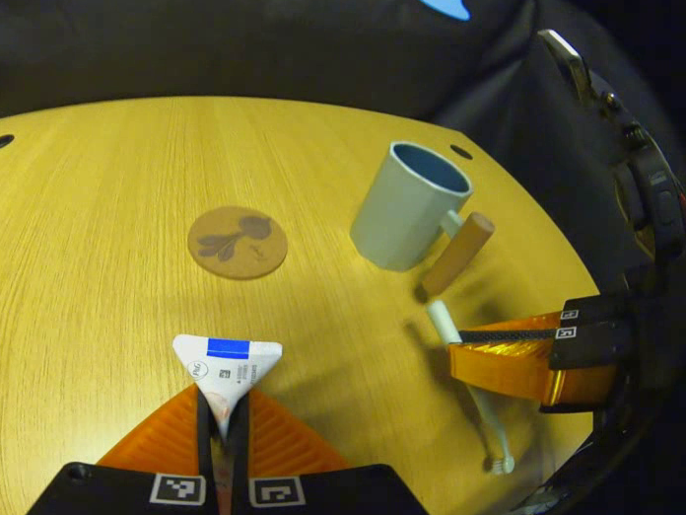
Camera-to-toothpaste seen at (x=227, y=365) range?
roughly 11.9 cm

From where this photo was taken, how far away is the spot at (x=35, y=213)?
roughly 19.1 cm

depth of the cork coaster seen at (x=238, y=242)
roughly 25.8 cm

what is distance of the spot at (x=168, y=371) to the camera
roughly 16.6 cm

